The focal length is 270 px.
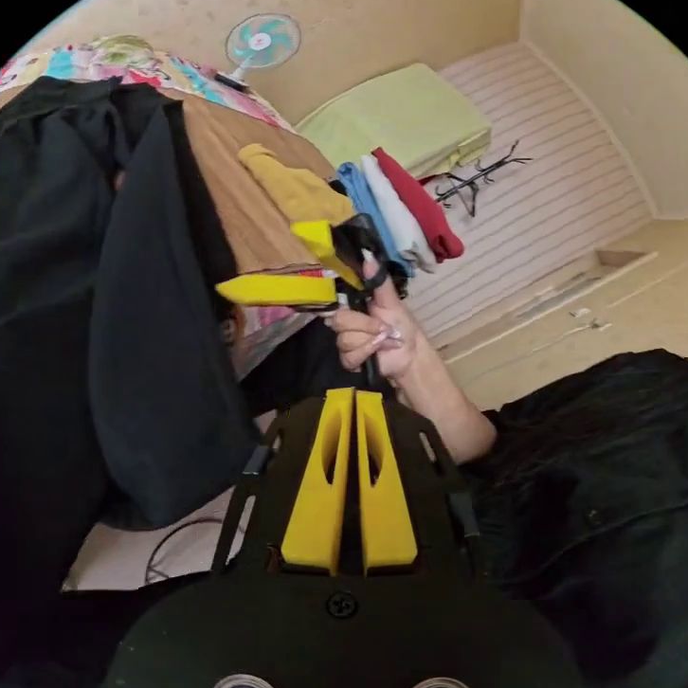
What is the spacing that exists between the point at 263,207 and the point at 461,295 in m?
2.399

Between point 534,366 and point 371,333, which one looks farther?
point 534,366

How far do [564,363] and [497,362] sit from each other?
456mm

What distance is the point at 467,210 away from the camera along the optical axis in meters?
2.258

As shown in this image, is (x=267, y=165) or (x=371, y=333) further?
(x=267, y=165)

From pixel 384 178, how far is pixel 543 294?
2.248 metres

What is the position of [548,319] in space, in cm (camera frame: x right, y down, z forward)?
(125.3, -20.5, 139.0)

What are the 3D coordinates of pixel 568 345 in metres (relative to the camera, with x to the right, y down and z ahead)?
(1.047, -0.043, 1.007)

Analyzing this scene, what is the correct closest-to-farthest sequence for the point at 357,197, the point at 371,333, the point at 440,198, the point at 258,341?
the point at 371,333, the point at 258,341, the point at 357,197, the point at 440,198

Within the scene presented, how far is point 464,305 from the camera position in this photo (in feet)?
8.450

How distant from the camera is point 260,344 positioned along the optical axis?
1.537 ft

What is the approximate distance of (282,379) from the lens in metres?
0.559

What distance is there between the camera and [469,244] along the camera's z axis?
2.370 metres

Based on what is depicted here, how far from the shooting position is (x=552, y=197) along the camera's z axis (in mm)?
1986

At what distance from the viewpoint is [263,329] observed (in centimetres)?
42.5

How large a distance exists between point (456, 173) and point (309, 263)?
2.383 m

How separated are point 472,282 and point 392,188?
2034 millimetres

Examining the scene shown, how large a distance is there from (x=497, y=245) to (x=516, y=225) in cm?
29.2

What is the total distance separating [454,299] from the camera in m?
2.581

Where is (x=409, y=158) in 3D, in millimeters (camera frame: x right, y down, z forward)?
(495, -1506, 1880)

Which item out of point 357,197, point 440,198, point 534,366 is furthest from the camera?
point 440,198

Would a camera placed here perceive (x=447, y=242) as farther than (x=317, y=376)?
Yes

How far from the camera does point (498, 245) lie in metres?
2.314
